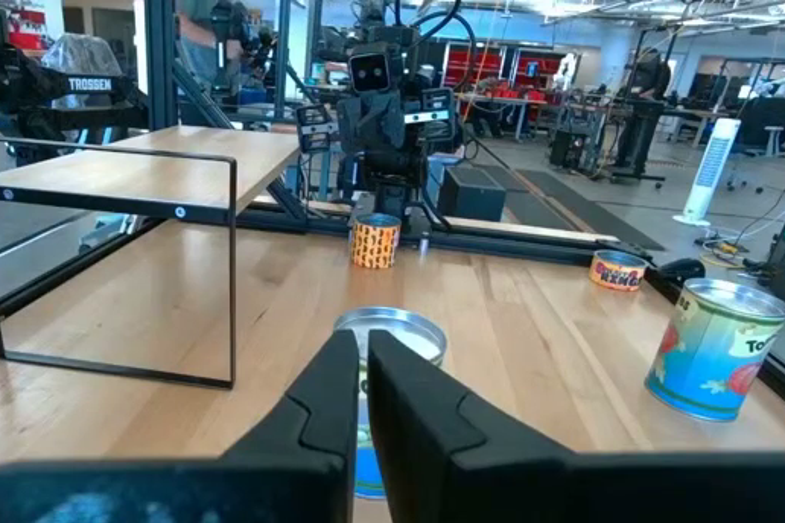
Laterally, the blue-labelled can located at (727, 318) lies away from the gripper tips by 0.295 m right.
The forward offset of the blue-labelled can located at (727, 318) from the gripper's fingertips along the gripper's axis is 0.237 m.
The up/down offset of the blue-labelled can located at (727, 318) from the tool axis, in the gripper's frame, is 0.110 m down.
